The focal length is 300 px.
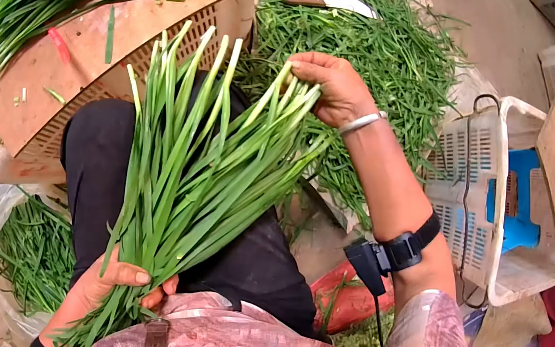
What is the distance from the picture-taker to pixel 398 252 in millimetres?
293

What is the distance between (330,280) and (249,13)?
708mm

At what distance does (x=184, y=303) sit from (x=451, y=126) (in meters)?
0.786

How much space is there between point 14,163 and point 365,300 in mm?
950

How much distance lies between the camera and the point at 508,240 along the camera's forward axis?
29.94 inches

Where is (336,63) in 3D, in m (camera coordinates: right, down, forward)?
(0.075, -0.135, 0.340)

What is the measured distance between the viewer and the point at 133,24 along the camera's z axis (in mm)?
340

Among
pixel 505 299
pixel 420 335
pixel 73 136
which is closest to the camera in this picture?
pixel 420 335

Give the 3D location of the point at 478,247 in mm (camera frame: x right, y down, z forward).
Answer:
(504, 155, 592)

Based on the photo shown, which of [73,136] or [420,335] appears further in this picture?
[73,136]

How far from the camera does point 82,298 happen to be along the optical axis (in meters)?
0.262

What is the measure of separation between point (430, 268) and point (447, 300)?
0.145ft

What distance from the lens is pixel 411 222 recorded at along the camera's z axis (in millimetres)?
294

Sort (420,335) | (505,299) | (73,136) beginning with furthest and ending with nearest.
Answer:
(505,299), (73,136), (420,335)

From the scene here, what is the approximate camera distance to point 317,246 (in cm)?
80.0

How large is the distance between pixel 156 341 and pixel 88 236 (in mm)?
182

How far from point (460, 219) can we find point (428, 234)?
47.7 centimetres

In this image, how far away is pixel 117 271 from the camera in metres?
0.255

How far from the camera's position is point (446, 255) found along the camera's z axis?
279mm

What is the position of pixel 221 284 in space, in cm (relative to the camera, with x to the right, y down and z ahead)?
(-6.6, 13.3, 33.5)

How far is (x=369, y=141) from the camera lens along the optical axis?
1.037 feet

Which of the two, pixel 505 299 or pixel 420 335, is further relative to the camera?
pixel 505 299
